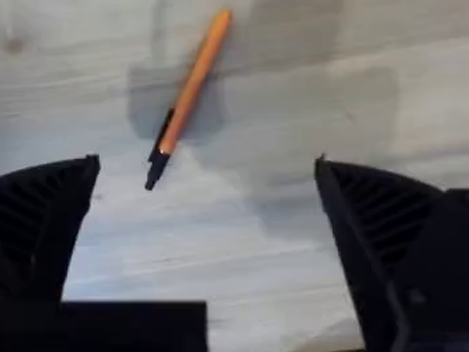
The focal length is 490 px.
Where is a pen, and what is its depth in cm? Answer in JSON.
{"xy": [188, 94], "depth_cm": 34.9}
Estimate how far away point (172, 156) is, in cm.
36.9
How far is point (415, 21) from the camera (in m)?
0.340
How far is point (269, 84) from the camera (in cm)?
35.4
